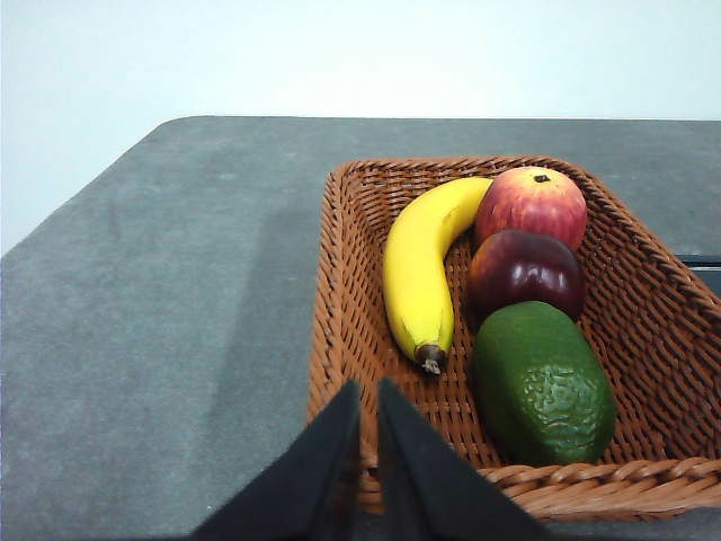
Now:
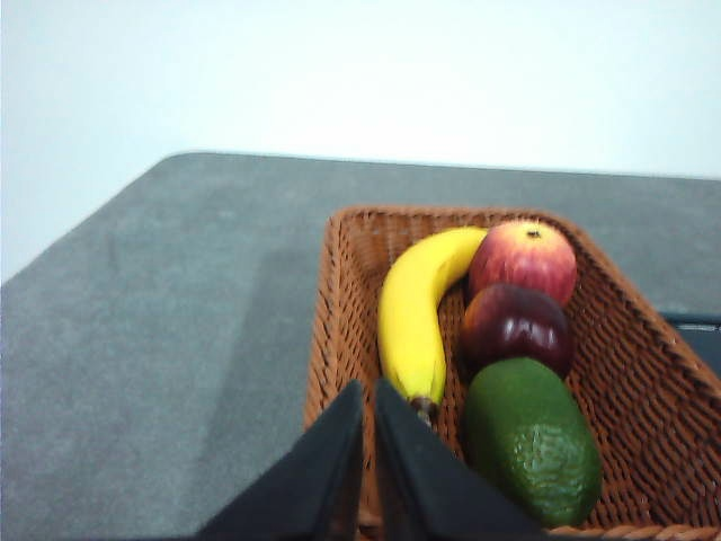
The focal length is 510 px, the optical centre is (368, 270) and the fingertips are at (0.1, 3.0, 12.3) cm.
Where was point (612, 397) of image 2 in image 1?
[625, 339]
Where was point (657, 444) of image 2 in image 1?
[672, 383]
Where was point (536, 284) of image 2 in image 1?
[545, 228]
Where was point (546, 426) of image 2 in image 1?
[558, 367]
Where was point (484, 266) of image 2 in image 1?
[491, 213]
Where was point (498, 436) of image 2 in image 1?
[508, 378]
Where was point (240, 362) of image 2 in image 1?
[246, 320]
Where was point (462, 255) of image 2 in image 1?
[468, 203]
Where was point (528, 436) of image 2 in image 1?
[539, 377]
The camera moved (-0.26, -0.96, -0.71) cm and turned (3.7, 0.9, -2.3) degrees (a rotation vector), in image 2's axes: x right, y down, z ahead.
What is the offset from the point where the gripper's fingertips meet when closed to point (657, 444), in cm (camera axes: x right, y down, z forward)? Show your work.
Same point in image 1: (672, 383)
Lens distortion: small
Corrected for the turn = (672, 383) rotated by (-3.7, -0.9, 2.3) degrees = (661, 429)
Parallax in y = 429 - 444 = -15 px
Pixels from centre = 429 - 270 = 159 px
Depth = (focal length × move down - pixels from centre × move ahead) / parallax = (510 × (-0.96) - 159 × (-0.71)) / (-15) = (-489.6 - (-112.89)) / (-15) = -376.71 / (-15) = 25.1 cm
Right of the camera = (x - centre x) × depth / focal length = (657 - 368) × 25.1 / 510 = 14.2 cm
Down from the camera = (y - centre y) × depth / focal length = (444 - 270) × 25.1 / 510 = 8.6 cm
From the fingertips = (right, down, depth) - fingertips = (14.2, 8.6, 25.1) - (0.1, 3.0, 12.3) = (14.1, 5.6, 12.8) cm
Is that point where the fingertips would close? no
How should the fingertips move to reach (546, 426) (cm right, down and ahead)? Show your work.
Same point in image 1: (558, 367)
Lens distortion: small
Corrected for the turn = (558, 367) rotated by (-3.7, -0.9, 2.3) degrees = (547, 408)
Parallax in y = 408 - 426 = -18 px
Pixels from centre = 408 - 270 = 138 px
Depth = (focal length × move down - pixels from centre × move ahead) / parallax = (510 × (-0.96) - 138 × (-0.71)) / (-18) = (-489.6 - (-97.98)) / (-18) = -391.62 / (-18) = 21.8 cm
Right of the camera = (x - centre x) × depth / focal length = (546 - 368) × 21.8 / 510 = 7.6 cm
Down from the camera = (y - centre y) × depth / focal length = (426 - 270) × 21.8 / 510 = 6.7 cm
From the fingertips = (right, down, depth) - fingertips = (7.6, 6.7, 21.8) - (0.1, 3.0, 12.3) = (7.5, 3.7, 9.5) cm
Is that point where the fingertips would close? no
